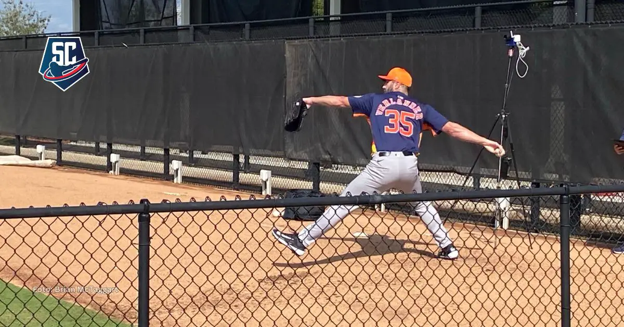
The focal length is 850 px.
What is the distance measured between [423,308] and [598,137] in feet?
13.0

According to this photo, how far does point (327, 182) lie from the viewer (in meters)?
13.9

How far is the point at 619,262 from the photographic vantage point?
839 centimetres

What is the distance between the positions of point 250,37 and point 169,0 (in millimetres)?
7651

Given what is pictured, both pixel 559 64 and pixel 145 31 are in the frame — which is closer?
pixel 559 64

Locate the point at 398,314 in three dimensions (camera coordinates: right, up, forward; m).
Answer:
(0.66, -1.16, 6.52)

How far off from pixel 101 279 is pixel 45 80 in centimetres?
1188

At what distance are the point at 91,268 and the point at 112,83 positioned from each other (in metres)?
9.52

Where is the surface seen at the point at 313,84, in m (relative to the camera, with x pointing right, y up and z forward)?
(0.03, 1.19, 12.79)

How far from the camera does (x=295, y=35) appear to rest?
14.1 metres

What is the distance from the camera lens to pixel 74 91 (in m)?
17.9

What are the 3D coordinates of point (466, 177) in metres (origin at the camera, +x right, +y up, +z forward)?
(1.92, -0.18, 10.60)

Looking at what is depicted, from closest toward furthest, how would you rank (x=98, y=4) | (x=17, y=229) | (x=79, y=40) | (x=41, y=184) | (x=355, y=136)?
(x=17, y=229) < (x=355, y=136) < (x=41, y=184) < (x=79, y=40) < (x=98, y=4)

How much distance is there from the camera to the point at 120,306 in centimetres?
673

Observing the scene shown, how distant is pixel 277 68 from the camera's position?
13492mm

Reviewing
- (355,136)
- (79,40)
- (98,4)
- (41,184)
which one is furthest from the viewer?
(98,4)

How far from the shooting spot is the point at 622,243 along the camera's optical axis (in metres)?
9.11

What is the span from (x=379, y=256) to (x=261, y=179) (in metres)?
5.65

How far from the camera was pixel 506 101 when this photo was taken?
1033cm

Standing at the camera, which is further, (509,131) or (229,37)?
(229,37)

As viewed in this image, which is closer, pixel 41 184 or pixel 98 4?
pixel 41 184

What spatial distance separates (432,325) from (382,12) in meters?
6.73

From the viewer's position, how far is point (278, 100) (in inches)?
533
